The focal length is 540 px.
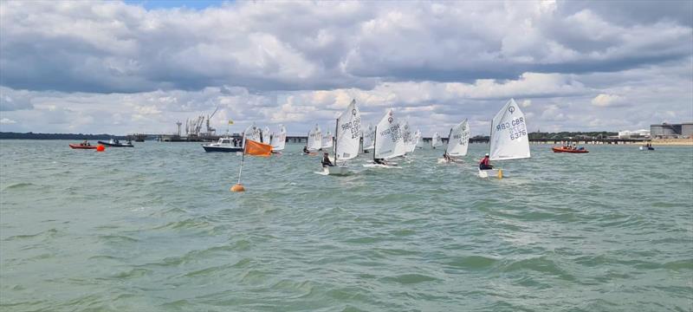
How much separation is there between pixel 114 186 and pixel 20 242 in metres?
19.7

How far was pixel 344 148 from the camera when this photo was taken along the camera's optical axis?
44.3 meters

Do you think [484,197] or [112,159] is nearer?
[484,197]

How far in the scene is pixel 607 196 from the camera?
103ft

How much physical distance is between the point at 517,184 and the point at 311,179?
1566 cm

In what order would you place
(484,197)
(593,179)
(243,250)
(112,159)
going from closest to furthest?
1. (243,250)
2. (484,197)
3. (593,179)
4. (112,159)

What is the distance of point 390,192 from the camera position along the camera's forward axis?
32188 mm

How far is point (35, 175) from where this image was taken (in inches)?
1748

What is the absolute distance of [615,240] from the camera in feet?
57.6

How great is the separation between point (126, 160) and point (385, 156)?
134 ft

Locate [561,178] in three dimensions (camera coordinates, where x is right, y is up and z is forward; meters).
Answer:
(18.59, -1.91, 46.38)

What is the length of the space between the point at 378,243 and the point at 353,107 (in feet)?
89.7

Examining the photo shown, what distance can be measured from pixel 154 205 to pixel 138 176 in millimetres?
20879

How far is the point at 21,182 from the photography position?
36875 millimetres

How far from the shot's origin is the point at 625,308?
34.7ft

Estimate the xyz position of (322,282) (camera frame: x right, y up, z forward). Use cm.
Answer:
(-55, -290, 1235)

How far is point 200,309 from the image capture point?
1038 centimetres

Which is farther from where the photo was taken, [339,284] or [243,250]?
[243,250]

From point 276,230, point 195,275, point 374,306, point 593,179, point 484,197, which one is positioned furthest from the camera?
point 593,179

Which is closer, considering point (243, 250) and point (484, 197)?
point (243, 250)

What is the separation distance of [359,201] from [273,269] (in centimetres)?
1529

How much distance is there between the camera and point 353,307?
1067cm

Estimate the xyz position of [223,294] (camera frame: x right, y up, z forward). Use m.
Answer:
(-2.60, -2.94, 11.41)
